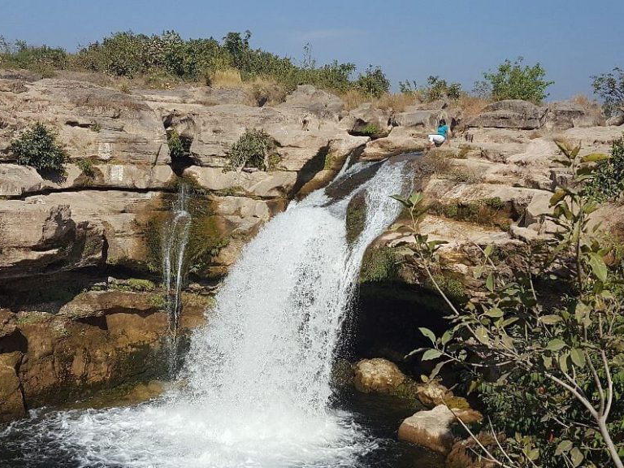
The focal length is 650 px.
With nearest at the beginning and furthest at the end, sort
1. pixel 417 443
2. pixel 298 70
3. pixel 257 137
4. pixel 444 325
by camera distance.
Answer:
pixel 417 443 < pixel 444 325 < pixel 257 137 < pixel 298 70

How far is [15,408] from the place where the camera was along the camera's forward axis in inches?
588

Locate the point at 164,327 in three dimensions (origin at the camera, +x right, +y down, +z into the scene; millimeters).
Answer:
(-4074, 2572, 18118)

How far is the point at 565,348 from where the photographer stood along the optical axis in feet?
19.4

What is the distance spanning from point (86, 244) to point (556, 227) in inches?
437

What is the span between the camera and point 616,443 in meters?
7.32

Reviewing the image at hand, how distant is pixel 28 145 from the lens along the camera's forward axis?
57.6 ft

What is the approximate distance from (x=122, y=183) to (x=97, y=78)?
9.87m

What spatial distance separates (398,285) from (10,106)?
12.6 meters

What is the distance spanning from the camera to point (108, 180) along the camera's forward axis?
18690mm

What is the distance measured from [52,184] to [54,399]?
5.72 metres

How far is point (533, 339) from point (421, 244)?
2.98 m

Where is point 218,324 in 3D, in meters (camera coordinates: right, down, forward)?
(-2.56, 2.50, 18.05)

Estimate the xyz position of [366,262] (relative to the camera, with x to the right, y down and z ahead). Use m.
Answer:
(1.33, 0.69, 15.94)

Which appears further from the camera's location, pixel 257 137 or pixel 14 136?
pixel 257 137

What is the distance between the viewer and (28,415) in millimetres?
15176

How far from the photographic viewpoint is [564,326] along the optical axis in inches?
253

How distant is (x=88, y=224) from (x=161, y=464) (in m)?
6.48

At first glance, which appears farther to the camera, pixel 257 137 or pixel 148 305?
pixel 257 137

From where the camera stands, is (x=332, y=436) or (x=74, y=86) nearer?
(x=332, y=436)

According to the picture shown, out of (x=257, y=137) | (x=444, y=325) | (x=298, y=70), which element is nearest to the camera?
(x=444, y=325)

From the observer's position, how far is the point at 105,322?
1756 cm

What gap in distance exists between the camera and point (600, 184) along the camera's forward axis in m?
11.9
